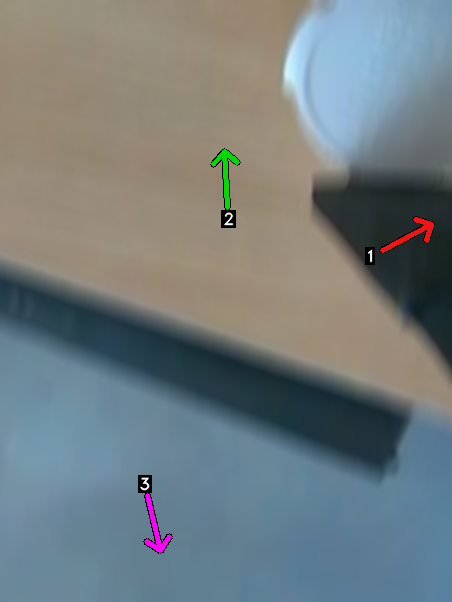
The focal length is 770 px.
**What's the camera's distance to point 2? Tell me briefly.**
Maybe 15.3cm.

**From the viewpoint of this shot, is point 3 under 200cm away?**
yes

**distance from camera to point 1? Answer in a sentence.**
Point 1 sits about 7.0cm away.

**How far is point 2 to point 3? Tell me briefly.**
Straight line: 86.7cm.

